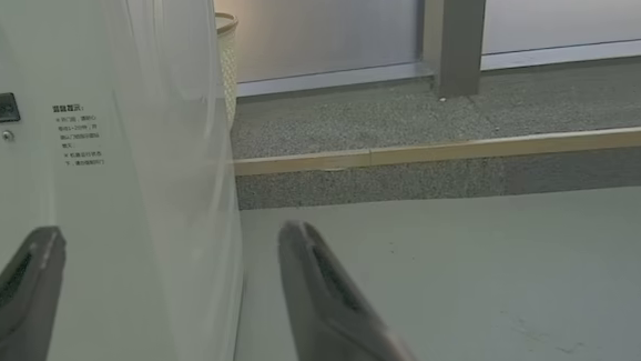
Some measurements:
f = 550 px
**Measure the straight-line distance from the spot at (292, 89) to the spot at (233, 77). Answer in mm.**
213

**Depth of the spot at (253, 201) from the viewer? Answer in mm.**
1126

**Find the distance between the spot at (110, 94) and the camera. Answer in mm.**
333

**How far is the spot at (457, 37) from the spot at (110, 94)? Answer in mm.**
1032

